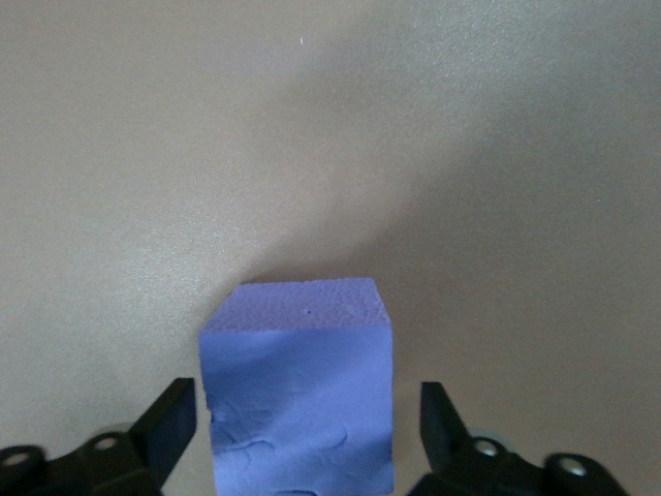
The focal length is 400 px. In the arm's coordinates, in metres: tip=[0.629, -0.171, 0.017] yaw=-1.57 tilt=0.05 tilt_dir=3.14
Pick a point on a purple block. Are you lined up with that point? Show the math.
Purple block: at (298, 402)
Where the gripper would land: (308, 403)
Offset right in the image ≈ 0.000 m
Offset up in the image ≈ 0.021 m
Image right, in the arm's axes = (cos(yaw), sin(yaw)) = (cos(-1.57), sin(-1.57)) = (0.001, -1.000)
Image up, in the arm's axes = (-sin(yaw), cos(yaw)) = (1.000, 0.001)
Move = offset right × image right + offset up × image up = 0.000 × (0.001, -1.000) + 0.021 × (1.000, 0.001) = (0.021, 0.000) m
Goal = tip + move = (0.629, -0.171) + (0.021, 0.000) = (0.650, -0.171) m
Distance to move = √(0.021² + 0.000²) = 0.021 m
Lined up (within 0.02 m)? 0.021 ≥ 0.02, so no
